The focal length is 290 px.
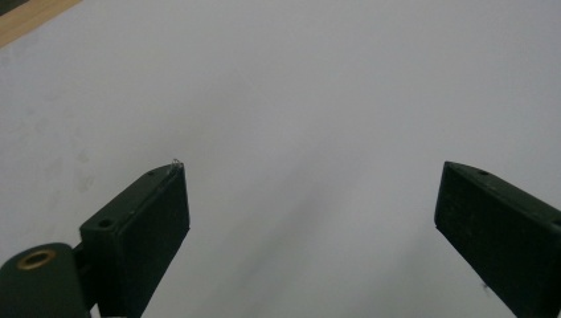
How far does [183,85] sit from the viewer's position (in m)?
0.23

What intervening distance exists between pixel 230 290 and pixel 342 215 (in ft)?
0.26

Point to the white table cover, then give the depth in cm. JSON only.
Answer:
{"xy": [318, 80], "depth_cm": 22.3}

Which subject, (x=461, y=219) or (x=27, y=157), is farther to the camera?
(x=27, y=157)

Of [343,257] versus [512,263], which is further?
[343,257]

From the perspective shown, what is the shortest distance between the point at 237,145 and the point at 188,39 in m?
0.12

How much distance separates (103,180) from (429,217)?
0.22 meters

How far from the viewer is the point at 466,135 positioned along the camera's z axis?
0.638 ft

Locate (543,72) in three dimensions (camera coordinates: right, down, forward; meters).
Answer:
(0.195, -0.064, 0.212)

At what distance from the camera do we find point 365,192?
0.18 metres

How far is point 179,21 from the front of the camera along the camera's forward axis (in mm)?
263

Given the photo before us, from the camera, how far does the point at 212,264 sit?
169 millimetres

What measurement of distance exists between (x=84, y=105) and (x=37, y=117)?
0.122ft

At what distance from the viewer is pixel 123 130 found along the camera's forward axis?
8.51 inches

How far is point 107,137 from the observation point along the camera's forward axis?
214 mm

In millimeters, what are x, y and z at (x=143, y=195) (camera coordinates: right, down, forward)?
(-35, 9, 74)

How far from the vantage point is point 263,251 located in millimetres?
171

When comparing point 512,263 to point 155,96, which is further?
point 155,96
